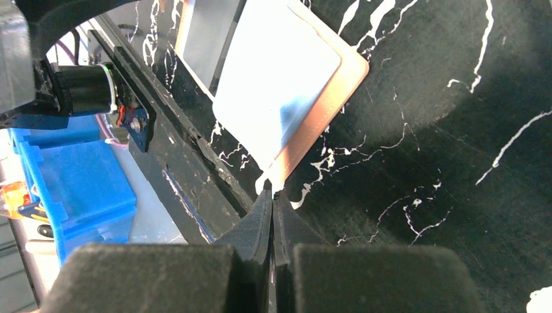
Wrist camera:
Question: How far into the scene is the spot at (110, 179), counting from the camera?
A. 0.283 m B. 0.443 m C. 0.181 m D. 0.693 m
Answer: B

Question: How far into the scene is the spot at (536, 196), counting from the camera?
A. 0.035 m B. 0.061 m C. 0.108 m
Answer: C

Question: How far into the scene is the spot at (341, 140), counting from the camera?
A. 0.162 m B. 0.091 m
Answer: A

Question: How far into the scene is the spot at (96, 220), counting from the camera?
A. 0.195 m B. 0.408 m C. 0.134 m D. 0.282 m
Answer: B

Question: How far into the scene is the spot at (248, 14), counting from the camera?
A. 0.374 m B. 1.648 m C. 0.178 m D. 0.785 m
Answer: C

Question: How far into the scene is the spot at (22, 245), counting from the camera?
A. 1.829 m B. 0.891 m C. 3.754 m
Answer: A

